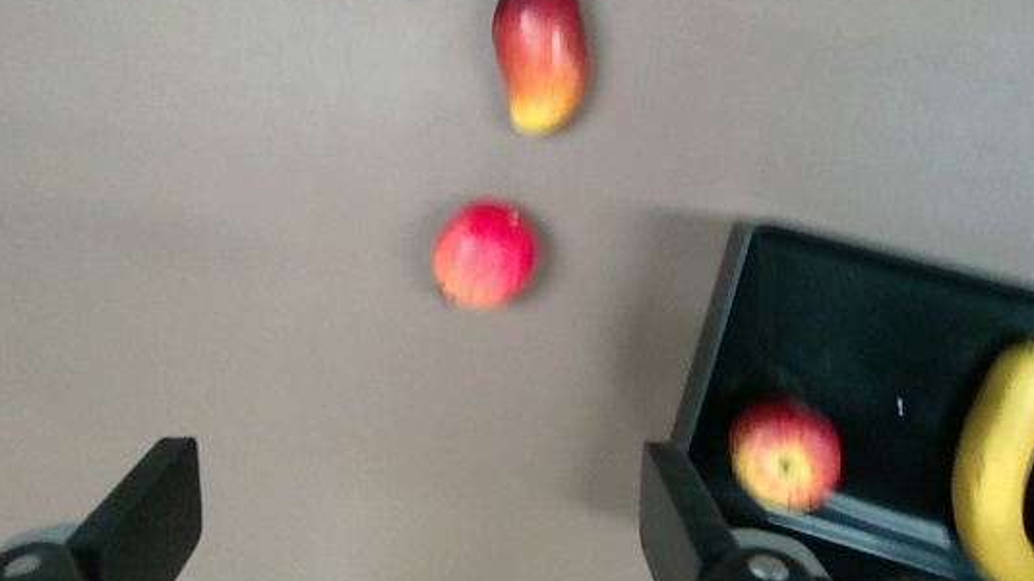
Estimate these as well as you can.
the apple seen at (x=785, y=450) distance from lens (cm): 51.4
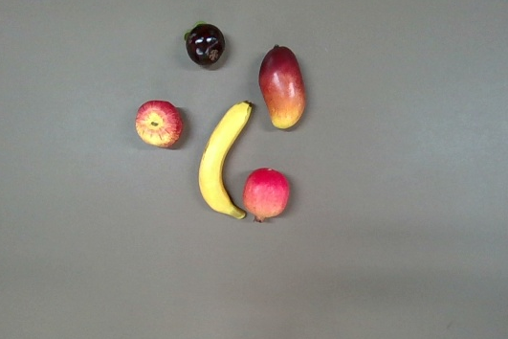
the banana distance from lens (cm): 58.8
